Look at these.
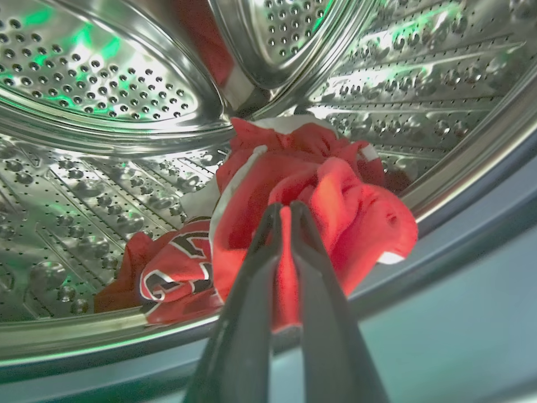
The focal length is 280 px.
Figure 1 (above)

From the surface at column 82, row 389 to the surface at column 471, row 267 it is 197 mm.
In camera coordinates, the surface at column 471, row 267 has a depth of 124 mm.
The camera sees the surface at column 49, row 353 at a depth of 140 mm.
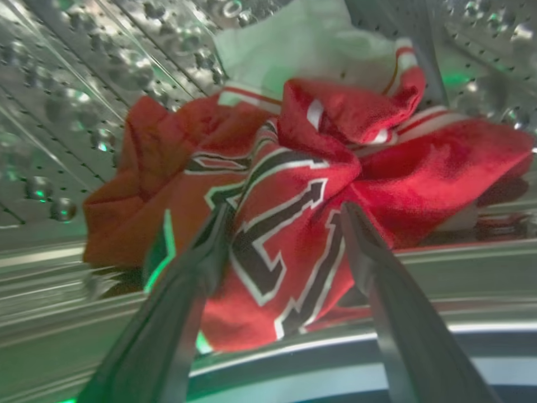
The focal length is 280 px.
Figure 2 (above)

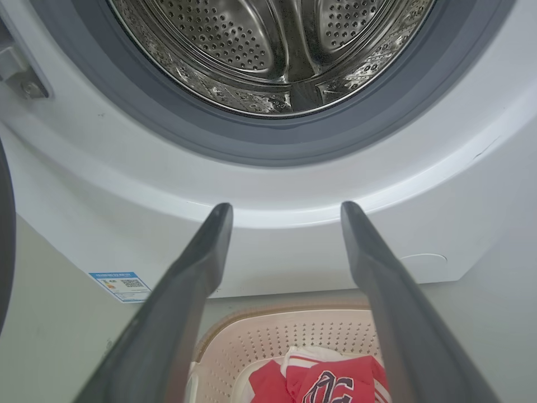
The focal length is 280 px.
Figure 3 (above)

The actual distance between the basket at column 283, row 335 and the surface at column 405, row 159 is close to 286 mm.
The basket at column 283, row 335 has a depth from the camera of 390 mm.
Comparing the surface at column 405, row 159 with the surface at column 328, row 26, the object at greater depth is the surface at column 328, row 26.
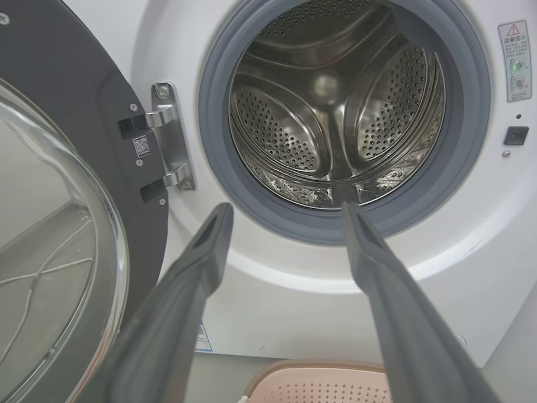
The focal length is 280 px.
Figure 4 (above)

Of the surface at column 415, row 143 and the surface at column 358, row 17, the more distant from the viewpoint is the surface at column 415, row 143.
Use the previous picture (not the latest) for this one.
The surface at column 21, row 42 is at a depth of 202 mm.
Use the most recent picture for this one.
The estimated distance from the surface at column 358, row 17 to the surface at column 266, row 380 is 693 mm.
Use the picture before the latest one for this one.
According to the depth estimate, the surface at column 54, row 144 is 261 mm from the camera.
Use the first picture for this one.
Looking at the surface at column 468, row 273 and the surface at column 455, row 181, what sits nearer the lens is the surface at column 468, row 273.
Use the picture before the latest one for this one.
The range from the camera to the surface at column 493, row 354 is 406 mm.
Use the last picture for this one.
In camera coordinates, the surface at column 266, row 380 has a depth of 417 mm.
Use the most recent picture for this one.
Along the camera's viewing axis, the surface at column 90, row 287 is 278 mm out.
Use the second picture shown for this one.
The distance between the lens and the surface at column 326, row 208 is 117 mm.
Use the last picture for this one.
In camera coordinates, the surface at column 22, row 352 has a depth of 256 mm.
